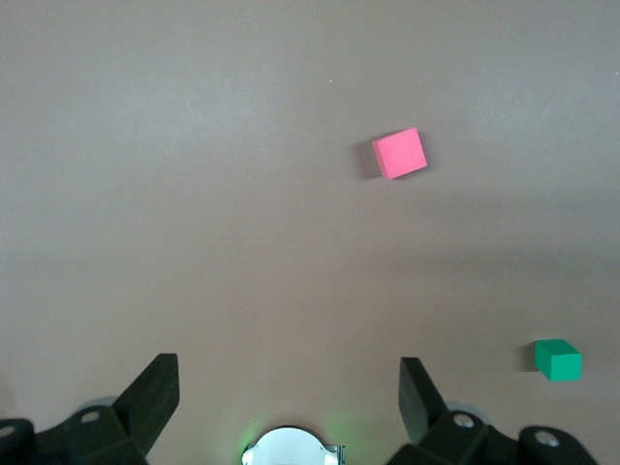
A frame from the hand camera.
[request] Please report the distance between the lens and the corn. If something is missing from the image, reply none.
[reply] none
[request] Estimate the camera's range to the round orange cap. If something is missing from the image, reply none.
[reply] none
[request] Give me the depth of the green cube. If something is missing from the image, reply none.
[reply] Around 0.627 metres.
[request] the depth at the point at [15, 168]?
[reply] Close to 0.636 metres.
